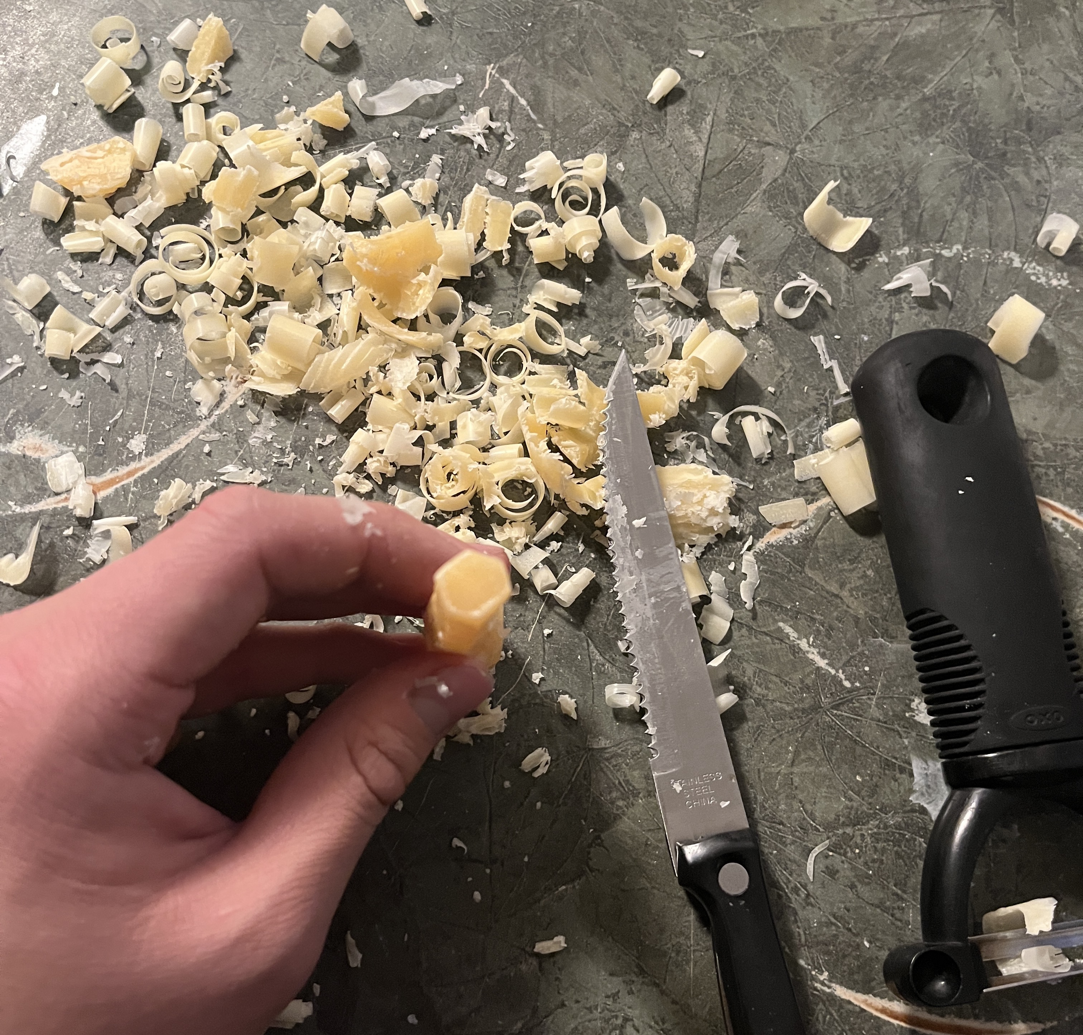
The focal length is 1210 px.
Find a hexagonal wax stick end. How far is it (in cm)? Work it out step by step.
Pixel: (468, 606)
Opposite edges: (462, 653), (476, 550)
Size in the image = √((476 - 462)² + (653 - 550)²) = 104 px
True size ≈ 1.9 cm
Distance from the camera = focal length · true size / size in the image = 1210 · 1.9 / 104 = 22.1 cm
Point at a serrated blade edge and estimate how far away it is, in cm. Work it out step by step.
Pixel: (663, 633)
Opposite edges: (620, 356), (702, 837)
Size in the image = √((702 - 620)² + (837 - 356)²) = 488 px
True size ≈ 11.0 cm
Distance from the camera = focal length · true size / size in the image = 1210 · 11.0 / 488 = 27.3 cm
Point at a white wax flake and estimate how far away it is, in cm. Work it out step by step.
Pixel: (396, 94)
Opposite edges: (351, 100), (461, 81)
Size in the image = √((461 - 351)² + (100 - 81)²) = 112 px
True size ≈ 2.9 cm
Distance from the camera = focal length · true size / size in the image = 1210 · 2.9 / 112 = 31.3 cm
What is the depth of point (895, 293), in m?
0.30
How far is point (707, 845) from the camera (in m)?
0.26
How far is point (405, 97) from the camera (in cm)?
31.1
